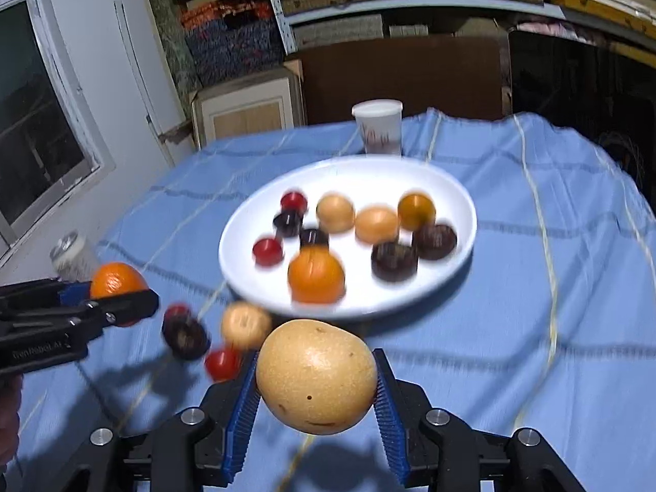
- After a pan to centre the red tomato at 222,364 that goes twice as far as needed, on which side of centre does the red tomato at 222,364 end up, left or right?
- right
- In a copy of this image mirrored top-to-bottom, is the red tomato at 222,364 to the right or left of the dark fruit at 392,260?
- left
